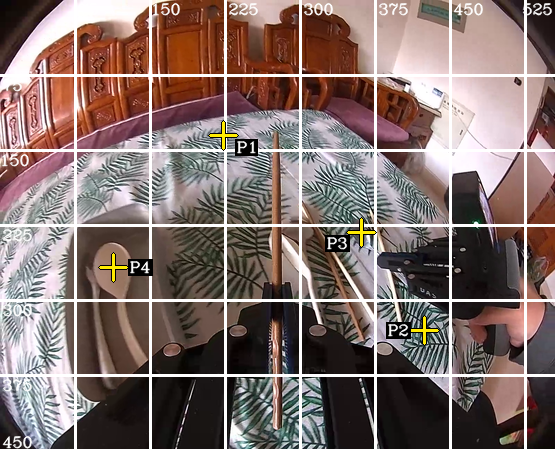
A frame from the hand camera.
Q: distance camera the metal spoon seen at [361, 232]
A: approximately 11.8 inches
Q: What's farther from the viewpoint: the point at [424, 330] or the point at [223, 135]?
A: the point at [223, 135]
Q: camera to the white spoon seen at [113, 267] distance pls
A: approximately 7.4 inches
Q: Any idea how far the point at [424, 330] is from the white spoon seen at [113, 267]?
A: approximately 15.4 inches
